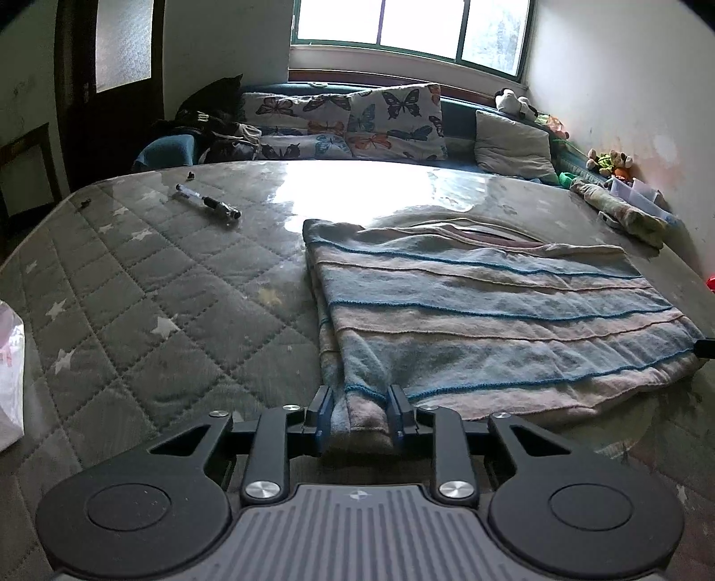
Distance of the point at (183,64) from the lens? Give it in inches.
50.9 in

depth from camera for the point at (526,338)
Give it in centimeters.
22.2 cm

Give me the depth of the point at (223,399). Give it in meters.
0.166 m

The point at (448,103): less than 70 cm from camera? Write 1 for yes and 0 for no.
0

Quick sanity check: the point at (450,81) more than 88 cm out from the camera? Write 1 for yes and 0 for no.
1

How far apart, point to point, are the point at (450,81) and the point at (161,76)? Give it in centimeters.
212.1 cm

